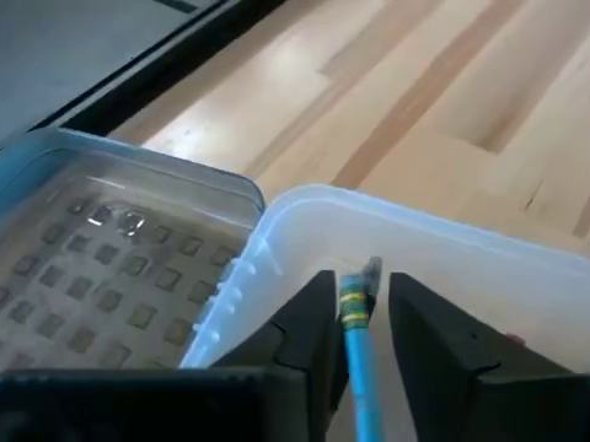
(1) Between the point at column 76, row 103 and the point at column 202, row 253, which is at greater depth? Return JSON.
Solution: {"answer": "point at column 76, row 103"}
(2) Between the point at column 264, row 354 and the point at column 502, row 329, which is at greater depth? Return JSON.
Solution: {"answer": "point at column 502, row 329"}
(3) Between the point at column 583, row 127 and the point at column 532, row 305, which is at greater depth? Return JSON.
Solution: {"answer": "point at column 583, row 127"}
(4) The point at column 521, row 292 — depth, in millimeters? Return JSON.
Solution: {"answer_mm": 139}
